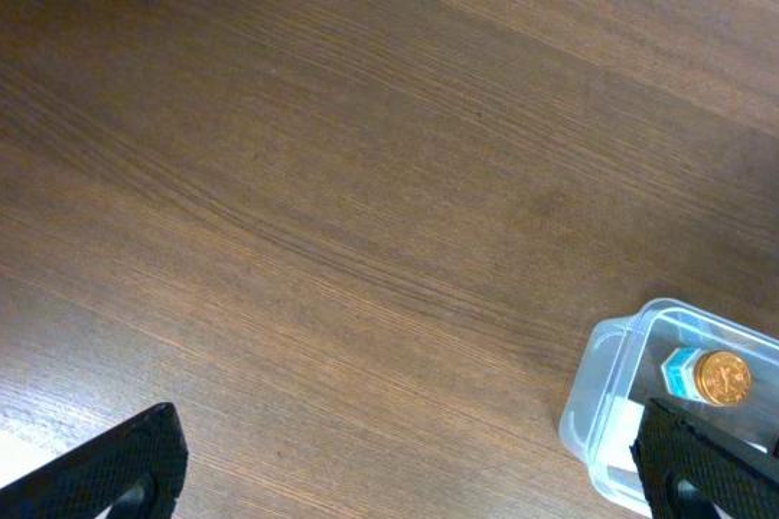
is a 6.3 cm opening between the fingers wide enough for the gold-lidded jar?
yep
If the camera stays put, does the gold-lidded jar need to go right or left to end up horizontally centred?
left
